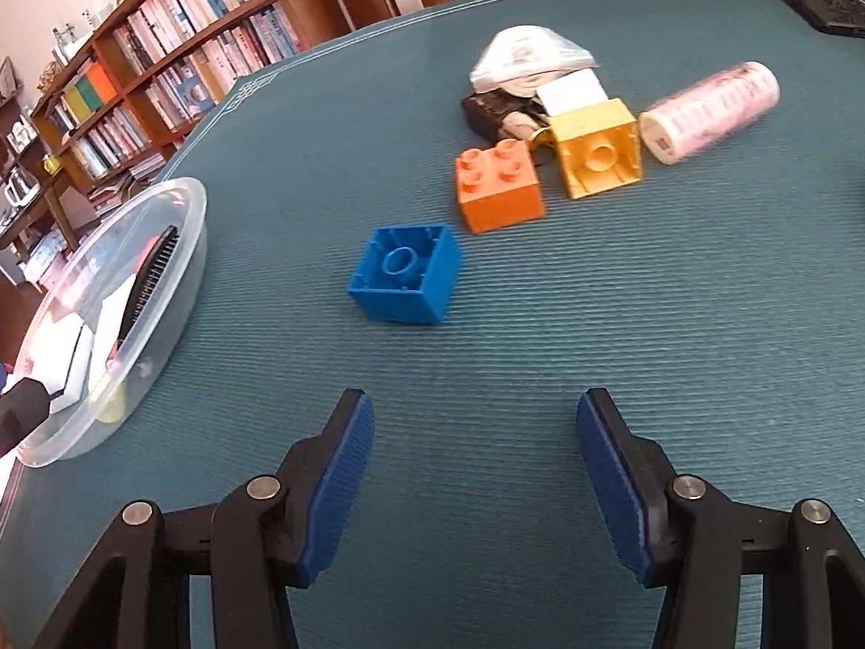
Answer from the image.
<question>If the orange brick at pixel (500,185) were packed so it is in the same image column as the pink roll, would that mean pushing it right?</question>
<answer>yes</answer>
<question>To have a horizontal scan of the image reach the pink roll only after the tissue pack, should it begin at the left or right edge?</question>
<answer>left</answer>
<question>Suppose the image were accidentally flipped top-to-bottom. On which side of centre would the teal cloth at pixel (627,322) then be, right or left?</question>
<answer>right</answer>
